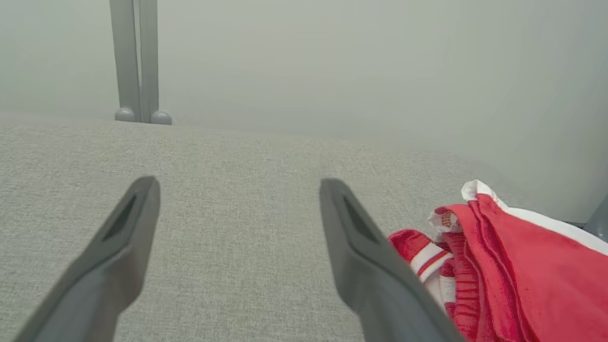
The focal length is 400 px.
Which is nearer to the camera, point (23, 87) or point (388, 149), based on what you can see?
point (388, 149)

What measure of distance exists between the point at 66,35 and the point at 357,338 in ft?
2.183

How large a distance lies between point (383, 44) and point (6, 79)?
69.0cm

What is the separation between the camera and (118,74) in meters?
0.675

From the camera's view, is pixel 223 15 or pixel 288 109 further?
pixel 288 109

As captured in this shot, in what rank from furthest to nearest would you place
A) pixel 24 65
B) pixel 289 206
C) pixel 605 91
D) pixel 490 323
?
1. pixel 605 91
2. pixel 24 65
3. pixel 289 206
4. pixel 490 323

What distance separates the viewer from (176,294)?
0.251 metres

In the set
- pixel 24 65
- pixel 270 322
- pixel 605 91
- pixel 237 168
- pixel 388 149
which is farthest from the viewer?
pixel 605 91

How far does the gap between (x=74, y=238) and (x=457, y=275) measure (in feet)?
0.828

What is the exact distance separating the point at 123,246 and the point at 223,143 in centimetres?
35.1

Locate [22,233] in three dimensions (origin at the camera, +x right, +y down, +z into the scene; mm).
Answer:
(-202, 47, 257)

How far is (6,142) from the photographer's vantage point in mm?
344

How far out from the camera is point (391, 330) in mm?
76

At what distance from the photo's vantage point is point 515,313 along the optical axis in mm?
212

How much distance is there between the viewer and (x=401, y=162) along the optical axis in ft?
1.531

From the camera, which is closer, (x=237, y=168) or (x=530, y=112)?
(x=237, y=168)

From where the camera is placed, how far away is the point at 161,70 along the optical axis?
26.86 inches

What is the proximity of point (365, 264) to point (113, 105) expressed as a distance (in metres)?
0.739

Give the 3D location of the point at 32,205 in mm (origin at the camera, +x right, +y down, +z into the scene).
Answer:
(-212, 28, 281)

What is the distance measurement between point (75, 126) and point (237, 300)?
280 mm

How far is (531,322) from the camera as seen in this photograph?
0.671 feet

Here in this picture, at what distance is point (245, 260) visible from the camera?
11.35 inches

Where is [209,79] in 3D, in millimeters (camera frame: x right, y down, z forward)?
(-169, -167, 702)
